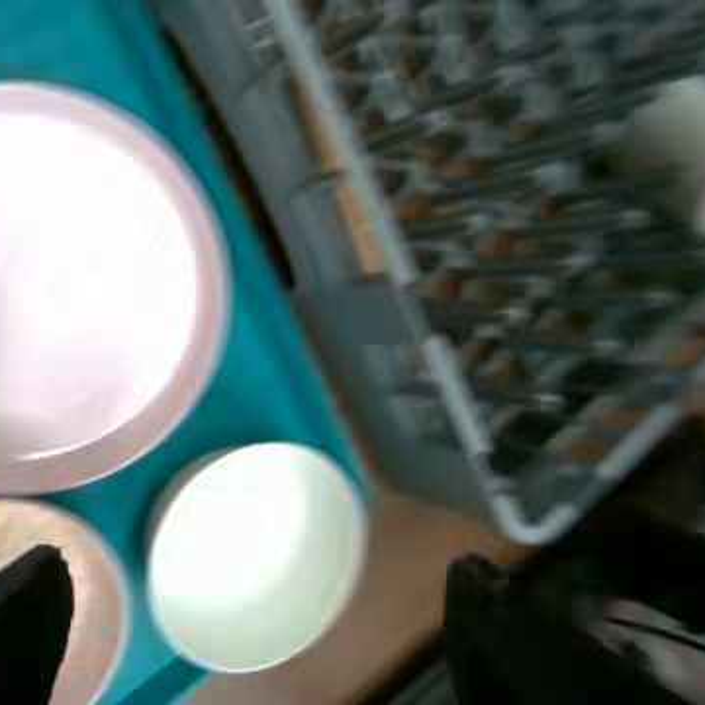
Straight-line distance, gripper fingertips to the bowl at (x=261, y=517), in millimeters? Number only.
258
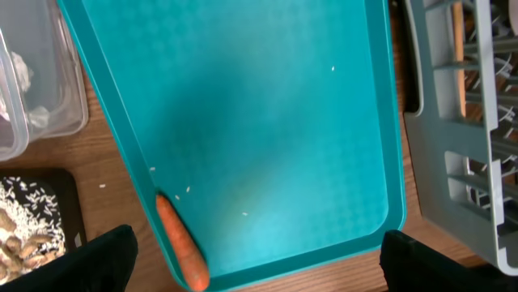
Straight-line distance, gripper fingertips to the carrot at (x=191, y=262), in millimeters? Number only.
247
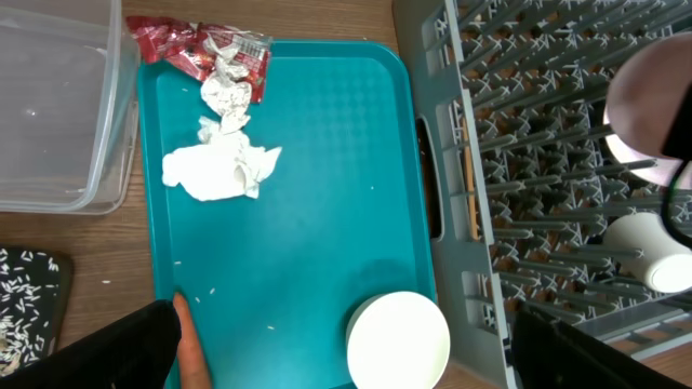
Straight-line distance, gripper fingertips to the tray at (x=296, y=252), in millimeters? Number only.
306
